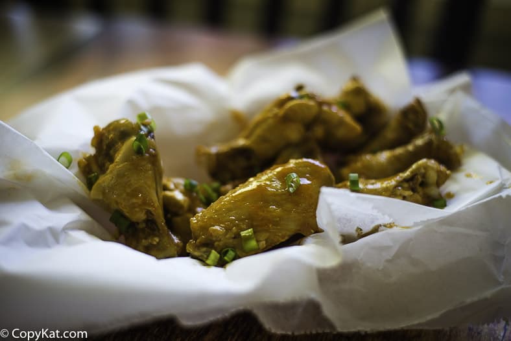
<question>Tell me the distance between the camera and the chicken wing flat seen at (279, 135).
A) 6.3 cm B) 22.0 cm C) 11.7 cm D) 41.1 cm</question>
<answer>D)</answer>
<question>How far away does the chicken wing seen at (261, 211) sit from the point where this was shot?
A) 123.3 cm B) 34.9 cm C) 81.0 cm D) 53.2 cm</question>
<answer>B)</answer>
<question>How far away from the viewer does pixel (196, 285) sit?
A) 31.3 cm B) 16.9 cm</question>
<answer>A)</answer>
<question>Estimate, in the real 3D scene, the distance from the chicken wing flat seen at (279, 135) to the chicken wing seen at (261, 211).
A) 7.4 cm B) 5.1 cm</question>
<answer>A)</answer>
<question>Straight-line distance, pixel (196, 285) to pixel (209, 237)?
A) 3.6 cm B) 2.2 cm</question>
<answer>A)</answer>
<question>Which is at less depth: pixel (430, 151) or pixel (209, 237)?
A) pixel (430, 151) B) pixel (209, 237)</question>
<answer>B)</answer>
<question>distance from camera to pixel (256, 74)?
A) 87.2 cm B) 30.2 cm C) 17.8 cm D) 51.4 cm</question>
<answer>D)</answer>
